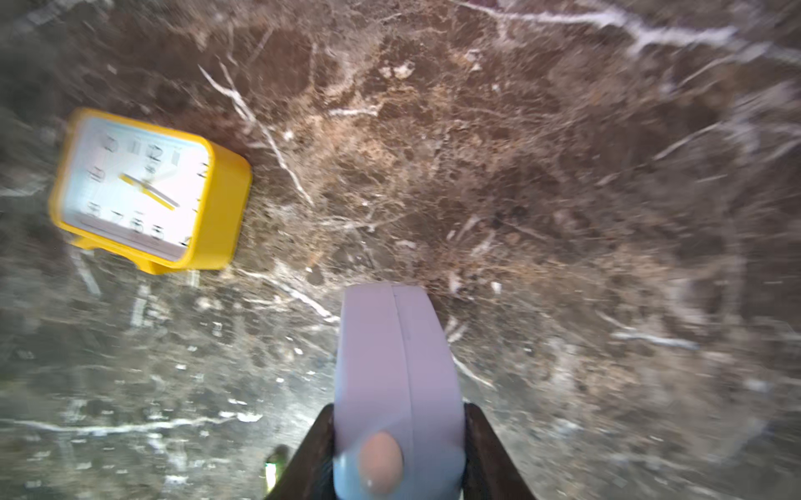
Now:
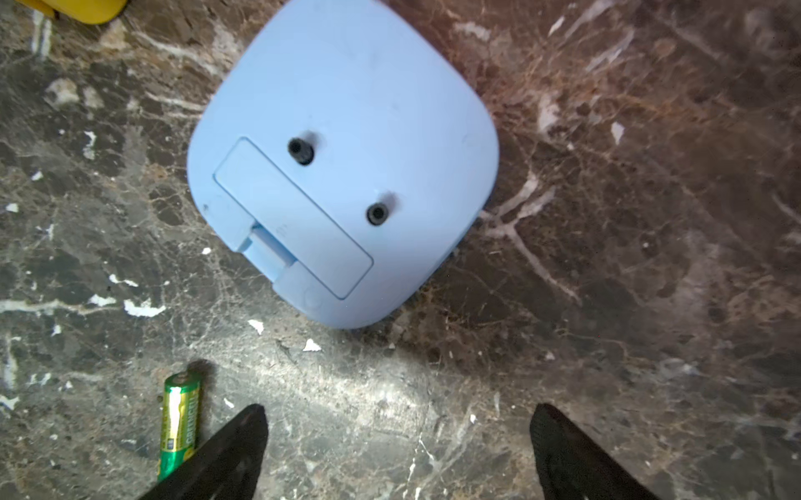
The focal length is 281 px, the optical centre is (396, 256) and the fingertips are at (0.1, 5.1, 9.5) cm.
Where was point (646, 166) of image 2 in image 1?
[518, 304]
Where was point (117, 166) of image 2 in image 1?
[231, 338]
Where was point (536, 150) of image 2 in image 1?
[452, 302]
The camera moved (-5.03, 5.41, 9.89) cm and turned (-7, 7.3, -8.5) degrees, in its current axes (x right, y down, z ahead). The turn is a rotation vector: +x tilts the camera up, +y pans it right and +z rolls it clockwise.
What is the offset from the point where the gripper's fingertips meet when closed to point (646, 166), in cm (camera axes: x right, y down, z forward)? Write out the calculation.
In image 1: (518, 304)
Lens distortion: small
Without the rotation = (518, 304) rotated by (7, -7.3, 8.5) degrees = (471, 282)
Parallax in x = 471 − 646 = -175 px
Pixels from centre = 471 − 396 = 75 px
Depth = (focal length × move right − pixels from centre × move ahead) ÷ parallax = (281 × (-5.03) − 75 × 9.89) ÷ (-175) = (-1413.43 − 741.75) ÷ (-175) = -2155.18 ÷ (-175) = 12.3 cm
Right of the camera ≈ 11.0 cm
Down from the camera ≈ -3.7 cm
From the fingertips = (right, down, depth) − fingertips = (11.0, -3.7, 12.3) − (0.1, 5.1, 9.5) = (10.9, -8.8, 2.8) cm
If I closed now, would that point be between the fingertips? no
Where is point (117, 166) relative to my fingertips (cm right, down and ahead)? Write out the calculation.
In image 1: (231, 338)
Lens distortion: small, but non-square pixels can throw off triangulation
Depth ≈ 13.3 cm
Right of the camera ≈ -13.3 cm
Down from the camera ≈ -4.0 cm
From the fingertips = (right, down, depth) − fingertips = (-13.3, -4.0, 13.3) − (0.1, 5.1, 9.5) = (-13.4, -9.1, 3.8) cm
If I closed now, would that point be between the fingertips? no
